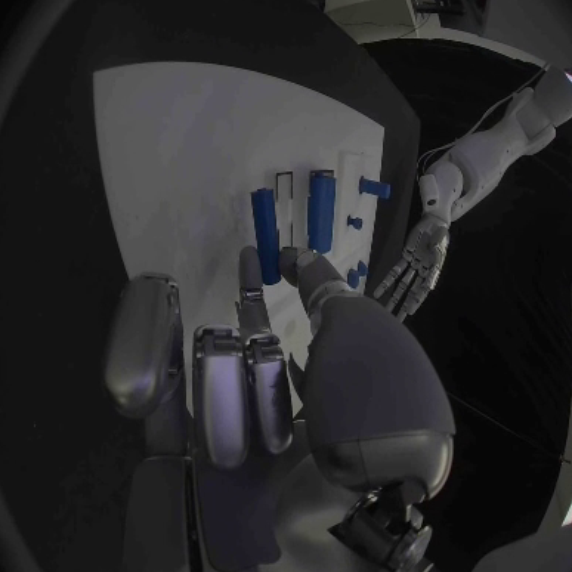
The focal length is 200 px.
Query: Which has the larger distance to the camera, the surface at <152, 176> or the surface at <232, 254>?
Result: The surface at <232, 254>.
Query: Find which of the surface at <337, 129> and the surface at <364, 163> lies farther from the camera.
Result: The surface at <364, 163>.
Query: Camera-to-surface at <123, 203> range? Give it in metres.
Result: Approx. 0.087 meters.
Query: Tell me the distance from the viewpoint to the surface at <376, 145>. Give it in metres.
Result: Approx. 0.288 meters.
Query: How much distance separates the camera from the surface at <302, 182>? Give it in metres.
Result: Approx. 0.172 meters.
